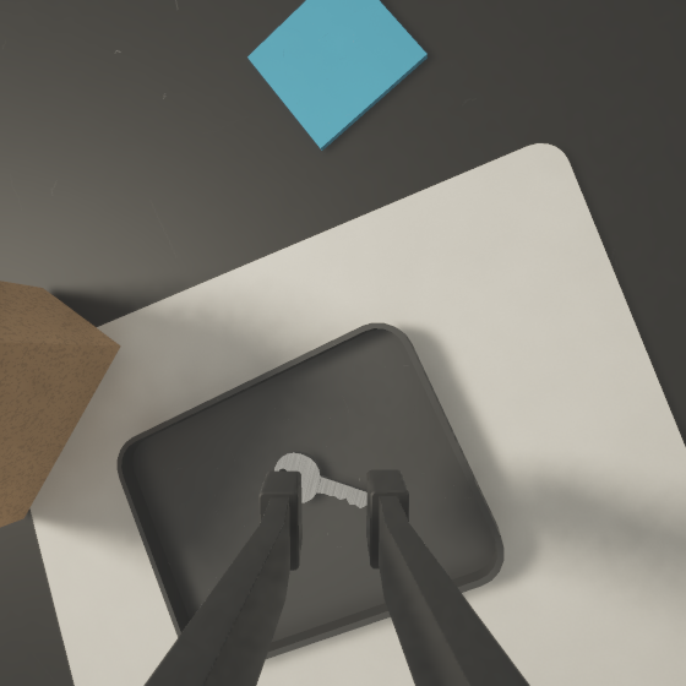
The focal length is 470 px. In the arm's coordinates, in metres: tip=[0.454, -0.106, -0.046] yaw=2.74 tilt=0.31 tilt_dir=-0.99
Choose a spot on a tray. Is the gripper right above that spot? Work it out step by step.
Tray: at (349, 434)
Spot straight below the gripper: (360, 473)
Gap right in the image ≈ -0.004 m
Gap up in the image ≈ 0.016 m
Image right, in the arm's axes = (cos(yaw), sin(yaw)) = (cos(2.74), sin(2.74)) = (-0.920, 0.391)
Image up, in the arm's axes = (-sin(yaw), cos(yaw)) = (-0.391, -0.920)
Move = gap right × image right + gap up × image up = -0.004 × (-0.920, 0.391) + 0.016 × (-0.391, -0.920) = (-0.003, -0.016) m
New position = tip + move = (0.454, -0.106) + (-0.003, -0.016) = (0.451, -0.122) m
Length of the move = √((-0.003)² + (-0.016)²) = 0.016 m
Lined up (within 0.02 m)? 0.016 < 0.02, so yes
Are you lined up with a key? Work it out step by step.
Key: at (319, 480)
Spot straight below the gripper: (360, 473)
Gap right in the image ≈ -0.016 m
Gap up in the image ≈ -0.003 m
Image right, in the arm's axes = (cos(yaw), sin(yaw)) = (cos(2.74), sin(2.74)) = (-0.920, 0.391)
Image up, in the arm's axes = (-sin(yaw), cos(yaw)) = (-0.391, -0.920)
Move = gap right × image right + gap up × image up = -0.016 × (-0.920, 0.391) + (-0.003) × (-0.391, -0.920) = (0.016, -0.003) m
New position = tip + move = (0.454, -0.106) + (0.016, -0.003) = (0.470, -0.109) m
Length of the move = √(0.016² + (-0.003)²) = 0.016 m
Lined up (within 0.02 m)? 0.016 < 0.02, so yes
